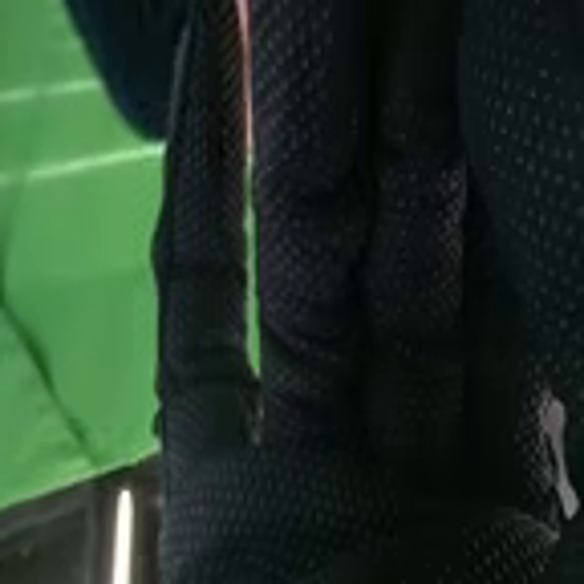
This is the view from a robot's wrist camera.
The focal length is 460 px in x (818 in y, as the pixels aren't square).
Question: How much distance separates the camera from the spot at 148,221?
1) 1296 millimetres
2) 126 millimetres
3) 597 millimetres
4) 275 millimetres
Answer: 1) 1296 millimetres

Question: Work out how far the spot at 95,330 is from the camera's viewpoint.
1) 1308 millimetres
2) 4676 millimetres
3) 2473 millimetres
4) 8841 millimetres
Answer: 1) 1308 millimetres

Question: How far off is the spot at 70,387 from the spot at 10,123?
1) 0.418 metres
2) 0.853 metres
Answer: 1) 0.418 metres

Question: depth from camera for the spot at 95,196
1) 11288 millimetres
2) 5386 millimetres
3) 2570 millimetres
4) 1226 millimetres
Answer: 4) 1226 millimetres

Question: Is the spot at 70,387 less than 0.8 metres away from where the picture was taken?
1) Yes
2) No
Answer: 2) No

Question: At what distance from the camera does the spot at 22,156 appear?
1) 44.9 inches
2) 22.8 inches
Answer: 1) 44.9 inches

